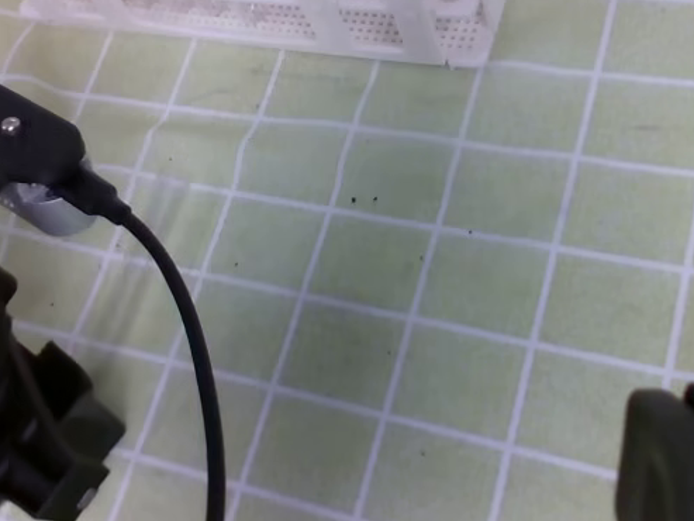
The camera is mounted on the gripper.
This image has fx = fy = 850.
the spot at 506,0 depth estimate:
38 cm
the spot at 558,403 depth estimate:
31 cm
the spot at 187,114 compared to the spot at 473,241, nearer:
The spot at 473,241
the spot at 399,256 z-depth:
34 cm
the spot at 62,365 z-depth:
33 cm
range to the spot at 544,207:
34 cm
